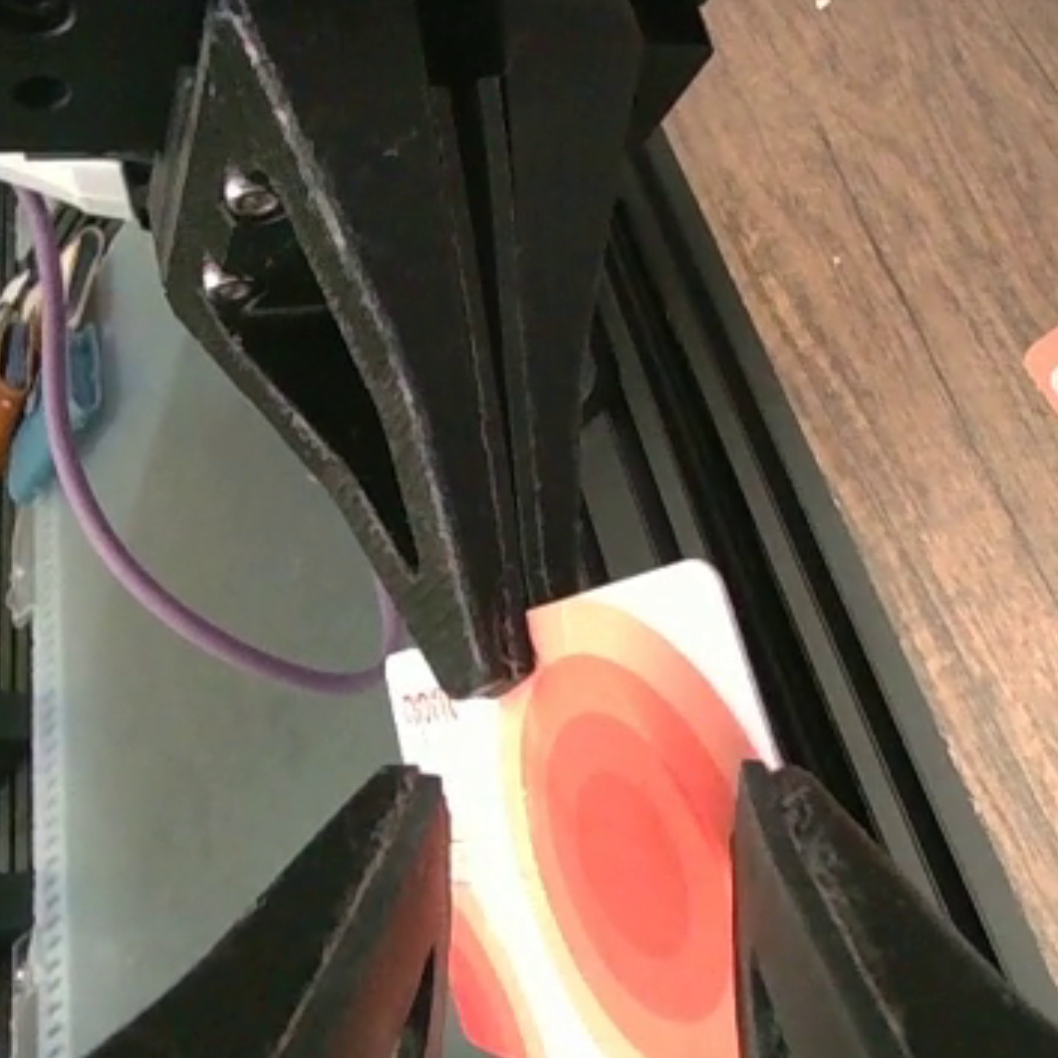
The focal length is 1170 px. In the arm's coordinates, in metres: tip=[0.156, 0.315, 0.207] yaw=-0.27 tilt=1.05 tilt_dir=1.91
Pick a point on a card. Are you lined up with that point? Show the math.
Card: pixel (590, 778)
Going straight down, the gripper lands at: (689, 835)
Gap right in the picture ≈ -0.016 m
Gap up in the picture ≈ 0.006 m
Picture right, in the arm's axes = (cos(yaw), sin(yaw)) = (cos(-0.27), sin(-0.27)) = (0.964, -0.267)
Picture up, in the arm's axes = (-sin(yaw), cos(yaw)) = (0.267, 0.964)
Move = gap right × picture right + gap up × picture up = -0.016 × (0.964, -0.267) + 0.006 × (0.267, 0.964) = (-0.014, 0.010) m
Goal = tip + move = (0.156, 0.315) + (-0.014, 0.010) = (0.142, 0.325) m
Distance to move = √((-0.014)² + 0.010²) = 0.017 m
Lined up (within 0.02 m)? 0.017 < 0.02, so yes
